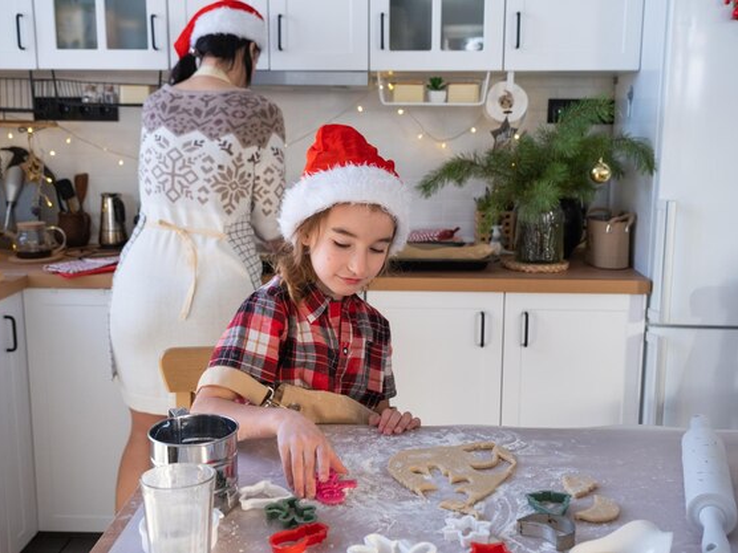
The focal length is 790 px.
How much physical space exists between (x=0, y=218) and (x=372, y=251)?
2.03 m

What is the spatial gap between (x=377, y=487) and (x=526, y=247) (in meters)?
1.61

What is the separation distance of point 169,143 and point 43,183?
1173 mm

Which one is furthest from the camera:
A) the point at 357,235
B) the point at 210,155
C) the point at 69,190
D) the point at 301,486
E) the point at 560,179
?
the point at 69,190

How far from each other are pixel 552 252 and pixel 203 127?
3.86 ft

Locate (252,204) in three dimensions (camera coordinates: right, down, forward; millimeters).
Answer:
(-301, -186, 2053)

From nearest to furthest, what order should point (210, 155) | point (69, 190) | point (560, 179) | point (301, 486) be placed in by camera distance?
point (301, 486), point (210, 155), point (560, 179), point (69, 190)

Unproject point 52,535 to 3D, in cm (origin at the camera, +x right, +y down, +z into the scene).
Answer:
(-101, 83, 255)

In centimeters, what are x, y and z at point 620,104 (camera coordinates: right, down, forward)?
(88, -60, 276)

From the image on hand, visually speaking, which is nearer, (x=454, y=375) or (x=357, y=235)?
(x=357, y=235)

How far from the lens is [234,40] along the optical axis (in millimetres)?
2064

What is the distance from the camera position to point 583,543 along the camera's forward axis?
2.81 feet

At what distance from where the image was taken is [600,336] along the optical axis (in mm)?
2409

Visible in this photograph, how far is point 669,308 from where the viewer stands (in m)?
2.34

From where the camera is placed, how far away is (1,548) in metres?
2.31

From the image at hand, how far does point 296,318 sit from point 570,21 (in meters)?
1.61

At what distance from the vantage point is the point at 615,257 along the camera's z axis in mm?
2560

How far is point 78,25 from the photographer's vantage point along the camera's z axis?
2.60m

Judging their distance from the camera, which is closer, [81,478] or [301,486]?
[301,486]

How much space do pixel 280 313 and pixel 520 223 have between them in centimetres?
133

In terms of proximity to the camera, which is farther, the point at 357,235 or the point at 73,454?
the point at 73,454

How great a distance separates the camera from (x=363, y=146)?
141 cm

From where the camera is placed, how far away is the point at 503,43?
99.6 inches
